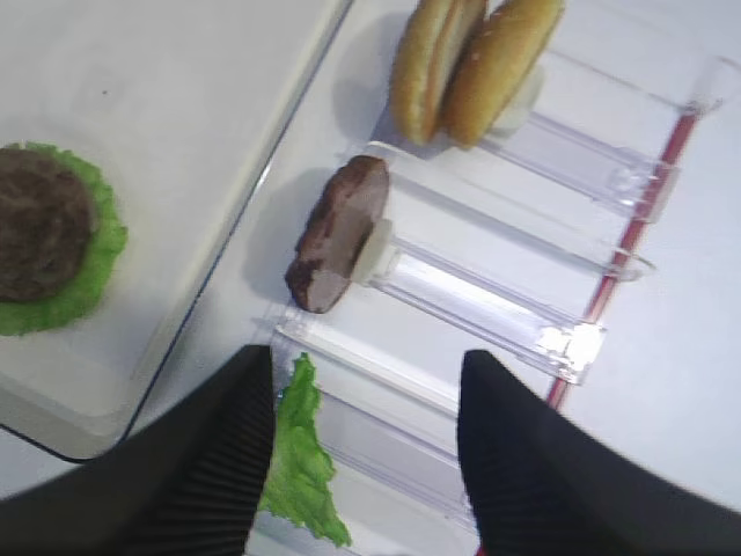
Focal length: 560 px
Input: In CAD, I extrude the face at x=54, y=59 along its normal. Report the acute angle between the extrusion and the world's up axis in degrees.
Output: 1°
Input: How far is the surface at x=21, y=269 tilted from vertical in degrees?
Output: 83°
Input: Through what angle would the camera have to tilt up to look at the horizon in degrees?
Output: 87°
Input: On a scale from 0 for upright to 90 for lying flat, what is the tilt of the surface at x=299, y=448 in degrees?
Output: 37°
